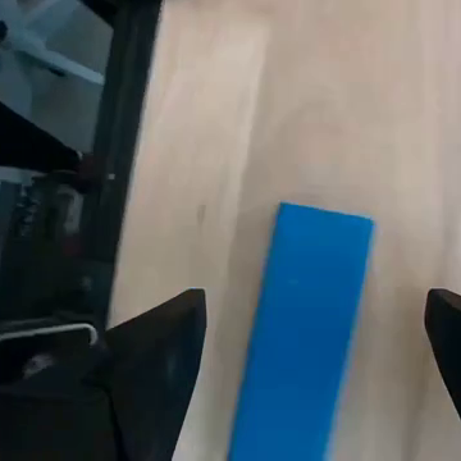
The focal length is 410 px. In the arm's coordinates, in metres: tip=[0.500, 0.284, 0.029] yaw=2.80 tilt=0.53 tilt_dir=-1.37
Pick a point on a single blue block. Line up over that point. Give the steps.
Single blue block: pixel (304, 327)
Going straight down, the gripper lands at: (325, 301)
Error right in the picture: about -0.006 m
Error up in the picture: about -0.007 m
Picture right, in the arm's axes = (cos(yaw), sin(yaw)) = (cos(2.80), sin(2.80)) = (-0.942, 0.335)
Picture up, in the arm's axes = (-sin(yaw), cos(yaw)) = (-0.335, -0.942)
Move = error right * picture right + error up * picture up = -0.006 * (-0.942, 0.335) + (-0.007) * (-0.335, -0.942) = (0.008, 0.005) m
Target = tip + move = (0.500, 0.284) + (0.008, 0.005) = (0.508, 0.289) m
Distance to move = sqrt(0.008^2 + 0.005^2) = 0.009 m
Lined up already (within 0.02 m)? 0.009 < 0.02, so yes
